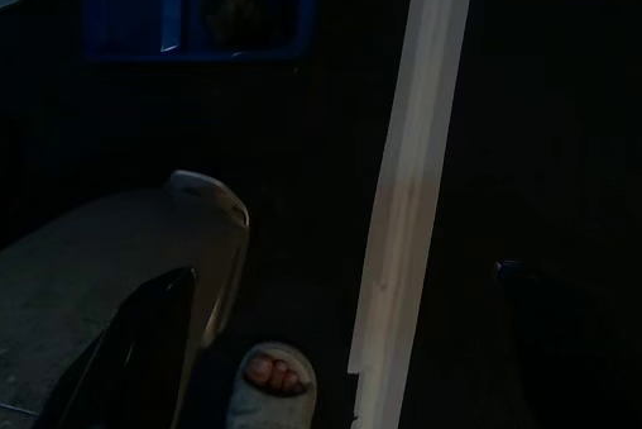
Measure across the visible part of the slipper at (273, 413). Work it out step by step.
Actual span ≈ 9.7 cm
Edge pixels: (230, 403), (309, 423)
Apparent span = √((309 - 230)² + (423 - 403)²) = 81 px
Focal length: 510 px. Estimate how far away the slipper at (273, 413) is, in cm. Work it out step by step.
Depth = focal length × actual span / apparent span = 510 × 9.7 / 81 = 61.1 cm
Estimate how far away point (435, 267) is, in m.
0.59
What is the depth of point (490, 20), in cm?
56.8
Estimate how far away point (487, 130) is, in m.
0.58
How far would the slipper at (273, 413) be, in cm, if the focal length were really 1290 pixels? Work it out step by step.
Depth = focal length × actual span / apparent span = 1290 × 9.7 / 81 = 154.5 cm
